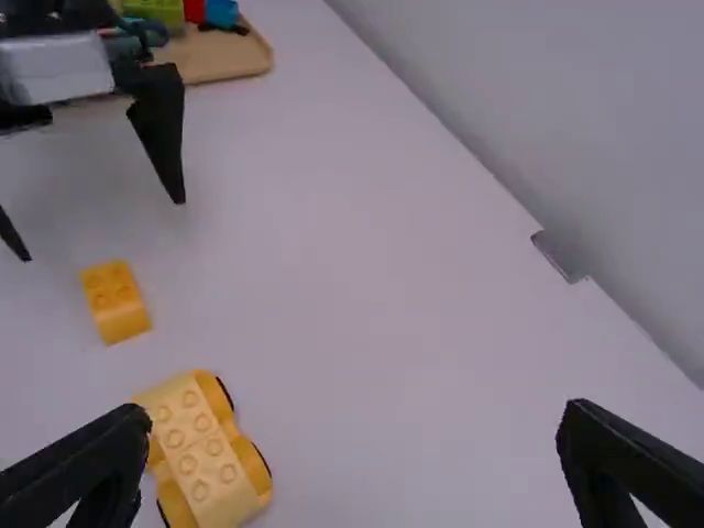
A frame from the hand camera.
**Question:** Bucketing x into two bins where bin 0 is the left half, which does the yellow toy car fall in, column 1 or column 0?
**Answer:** column 0

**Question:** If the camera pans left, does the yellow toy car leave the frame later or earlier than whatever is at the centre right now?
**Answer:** later

